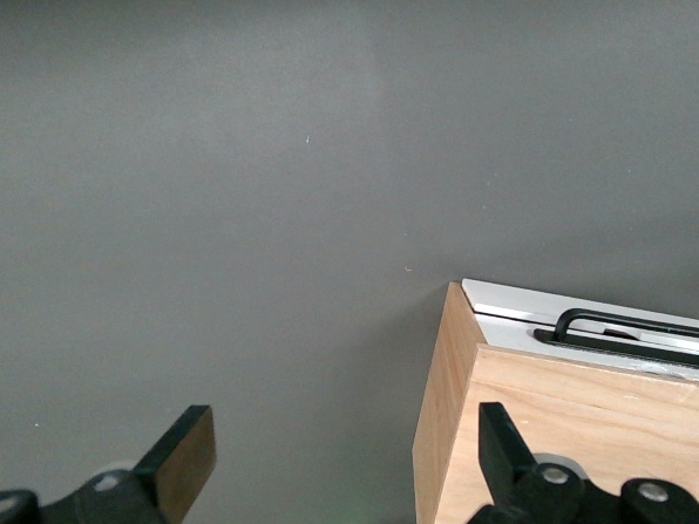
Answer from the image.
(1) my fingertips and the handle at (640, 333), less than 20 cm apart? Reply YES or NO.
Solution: NO.
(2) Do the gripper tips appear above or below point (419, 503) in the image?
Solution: Above.
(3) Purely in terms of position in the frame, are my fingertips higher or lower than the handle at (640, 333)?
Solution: Lower.
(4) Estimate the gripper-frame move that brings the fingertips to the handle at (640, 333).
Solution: Right: 28.1 cm / down: 3.8 cm / forward: 29.7 cm.
